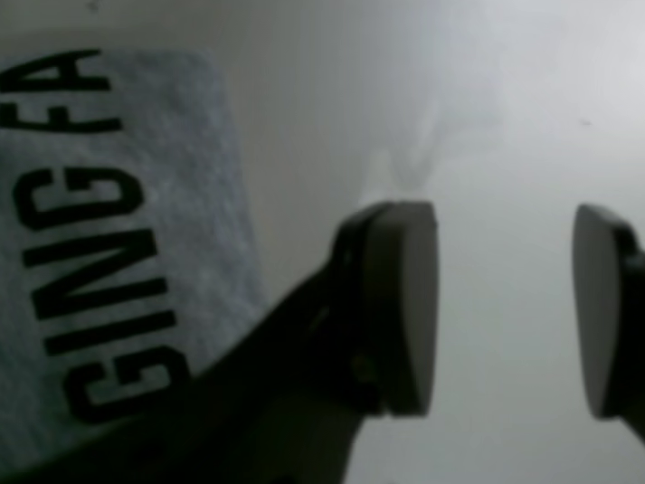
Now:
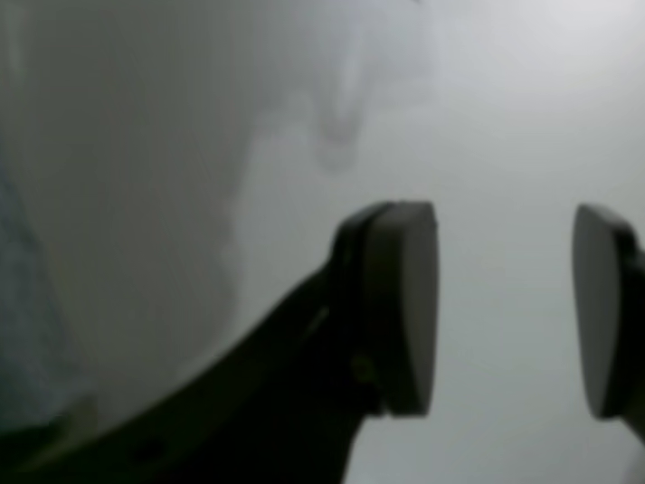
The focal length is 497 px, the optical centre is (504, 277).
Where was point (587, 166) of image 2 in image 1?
out of view
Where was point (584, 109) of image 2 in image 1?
out of view
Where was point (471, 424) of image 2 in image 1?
out of view
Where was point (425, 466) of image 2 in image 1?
out of view
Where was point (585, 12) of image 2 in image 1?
out of view
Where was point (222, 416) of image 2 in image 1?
on the gripper
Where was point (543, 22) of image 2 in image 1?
out of view
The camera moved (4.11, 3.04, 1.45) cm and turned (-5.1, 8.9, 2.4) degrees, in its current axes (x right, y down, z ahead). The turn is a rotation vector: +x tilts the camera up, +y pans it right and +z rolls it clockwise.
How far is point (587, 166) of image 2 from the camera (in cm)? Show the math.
In image 1: out of view, so can't triangulate
Depth by eye ≈ 29.8 cm
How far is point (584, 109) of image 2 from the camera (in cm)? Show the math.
In image 1: out of view, so can't triangulate
Depth by eye ≈ 29.6 cm
